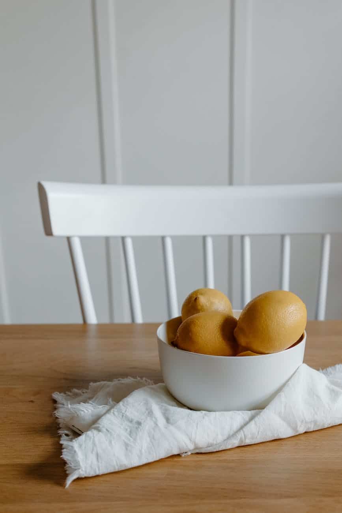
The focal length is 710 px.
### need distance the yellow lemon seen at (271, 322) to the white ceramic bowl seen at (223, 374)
7.2 centimetres

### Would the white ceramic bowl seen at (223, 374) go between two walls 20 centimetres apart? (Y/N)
Y

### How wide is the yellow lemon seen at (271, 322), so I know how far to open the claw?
6.1 centimetres

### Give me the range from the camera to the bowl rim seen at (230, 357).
71.5 centimetres

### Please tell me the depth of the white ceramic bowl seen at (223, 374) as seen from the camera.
72.5 centimetres

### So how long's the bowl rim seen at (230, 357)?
15.7 centimetres

